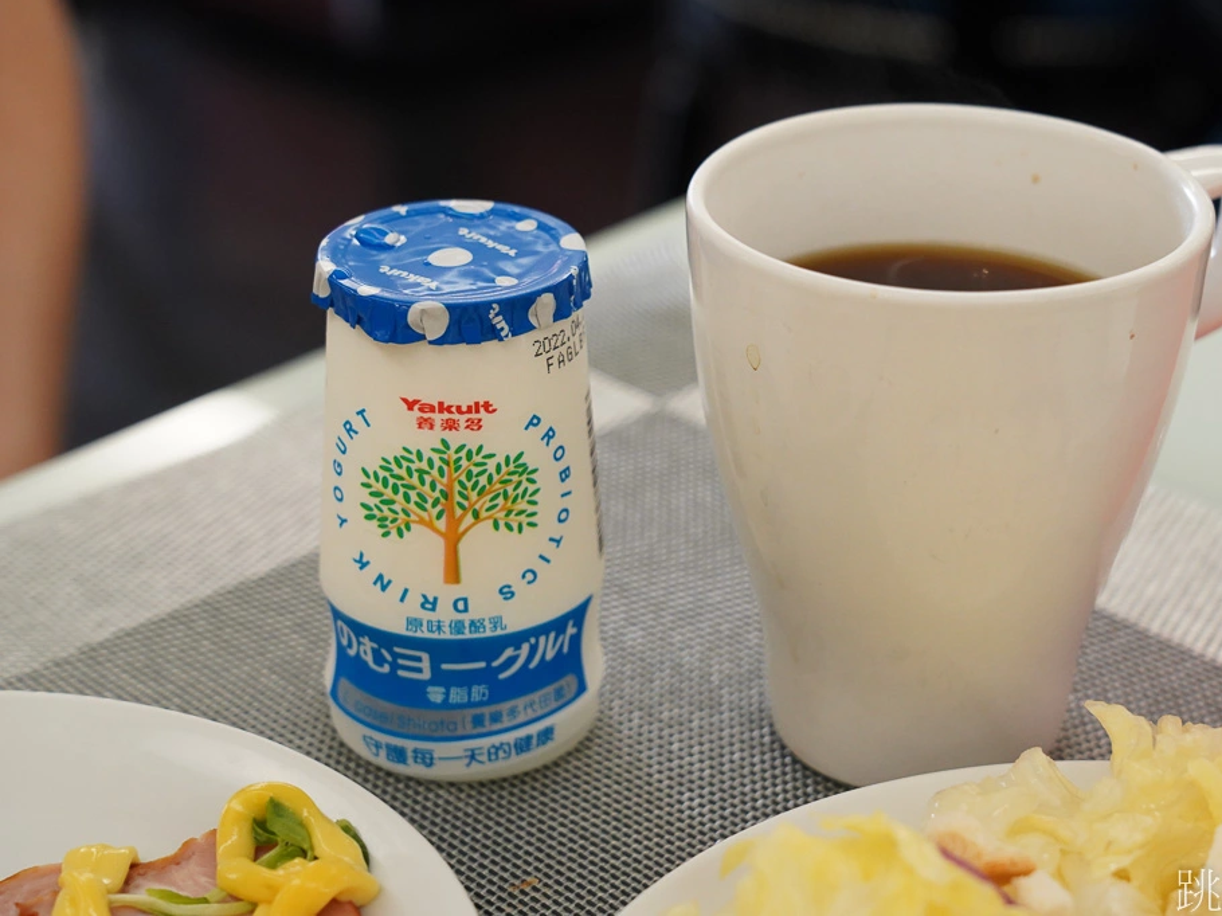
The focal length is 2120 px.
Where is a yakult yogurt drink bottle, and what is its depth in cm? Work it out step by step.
Position in the image: (457, 488)
Edges: (453, 200), (466, 779)
Apparent size = √((466 − 453)² + (779 − 200)²) = 579 px
Physical size ≈ 9.5 cm
Distance from the camera = focal length × physical size / apparent size = 2120 × 9.5 / 579 = 34.8 cm
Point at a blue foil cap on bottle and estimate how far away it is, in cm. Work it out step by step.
Position in the image: (451, 273)
Edges: (313, 280), (587, 267)
Apparent size = √((587 − 313)² + (280 − 267)²) = 274 px
Physical size ≈ 4.4 cm
Distance from the camera = focal length × physical size / apparent size = 2120 × 4.4 / 274 = 34.0 cm
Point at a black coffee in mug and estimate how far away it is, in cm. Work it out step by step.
Position in the image: (940, 266)
Edges: (788, 261), (1093, 278)
Apparent size = √((1093 − 788)² + (278 − 261)²) = 305 px
Physical size ≈ 5.4 cm
Distance from the camera = focal length × physical size / apparent size = 2120 × 5.4 / 305 = 37.5 cm
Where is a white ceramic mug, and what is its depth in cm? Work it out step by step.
Position in the image: (952, 403)
Edges: (845, 781), (1031, 116)
Apparent size = √((1031 − 845)² + (781 − 116)²) = 691 px
Physical size ≈ 11.1 cm
Distance from the camera = focal length × physical size / apparent size = 2120 × 11.1 / 691 = 34.1 cm
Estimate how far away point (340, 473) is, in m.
0.349
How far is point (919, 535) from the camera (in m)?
0.329
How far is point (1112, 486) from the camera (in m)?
0.334
